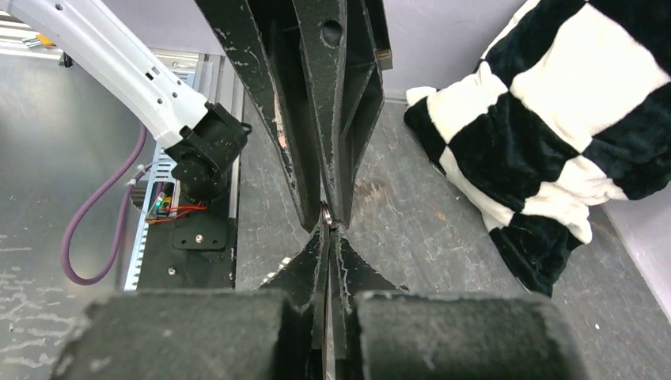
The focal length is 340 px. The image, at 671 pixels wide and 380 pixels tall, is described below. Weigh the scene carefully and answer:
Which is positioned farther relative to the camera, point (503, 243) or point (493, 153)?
point (503, 243)

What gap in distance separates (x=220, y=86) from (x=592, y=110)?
59.2cm

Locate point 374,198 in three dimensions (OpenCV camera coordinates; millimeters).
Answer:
(68, 12, 572)

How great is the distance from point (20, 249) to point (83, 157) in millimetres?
146

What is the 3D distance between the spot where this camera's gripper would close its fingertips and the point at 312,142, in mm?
39

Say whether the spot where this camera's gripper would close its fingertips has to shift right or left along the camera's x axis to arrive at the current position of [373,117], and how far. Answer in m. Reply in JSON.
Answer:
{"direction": "right", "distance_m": 0.022}

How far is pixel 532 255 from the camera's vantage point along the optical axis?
54.4cm

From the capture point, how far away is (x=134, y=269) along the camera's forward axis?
0.429 m

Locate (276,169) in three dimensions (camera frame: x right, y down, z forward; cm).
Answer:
(-9.3, -3.5, 56.0)

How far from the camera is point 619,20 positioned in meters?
0.439

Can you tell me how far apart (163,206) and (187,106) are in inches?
6.73

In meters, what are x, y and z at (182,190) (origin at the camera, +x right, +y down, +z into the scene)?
(-0.214, -0.001, 0.482)

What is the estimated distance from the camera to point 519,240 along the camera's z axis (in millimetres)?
545

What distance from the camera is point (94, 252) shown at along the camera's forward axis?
43.0 centimetres

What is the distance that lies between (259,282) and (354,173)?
33.8cm

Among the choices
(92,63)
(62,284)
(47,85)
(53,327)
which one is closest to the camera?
(92,63)

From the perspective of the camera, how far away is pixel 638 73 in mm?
433

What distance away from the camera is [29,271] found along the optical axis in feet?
1.323

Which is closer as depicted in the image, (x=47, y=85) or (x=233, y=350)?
(x=233, y=350)

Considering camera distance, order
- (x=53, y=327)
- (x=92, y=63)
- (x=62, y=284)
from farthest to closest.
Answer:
(x=62, y=284), (x=53, y=327), (x=92, y=63)

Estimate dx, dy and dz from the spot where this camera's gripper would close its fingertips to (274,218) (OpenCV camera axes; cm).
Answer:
(-8.8, 2.4, 36.3)

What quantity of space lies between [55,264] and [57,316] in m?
0.065

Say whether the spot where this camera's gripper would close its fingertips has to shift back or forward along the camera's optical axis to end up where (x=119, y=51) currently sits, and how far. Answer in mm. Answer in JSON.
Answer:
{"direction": "forward", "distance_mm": 186}

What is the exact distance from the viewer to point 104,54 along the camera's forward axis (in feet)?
1.068

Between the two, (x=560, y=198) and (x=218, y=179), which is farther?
(x=560, y=198)

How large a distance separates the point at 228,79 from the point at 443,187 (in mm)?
448

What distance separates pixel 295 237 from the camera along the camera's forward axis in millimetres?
503
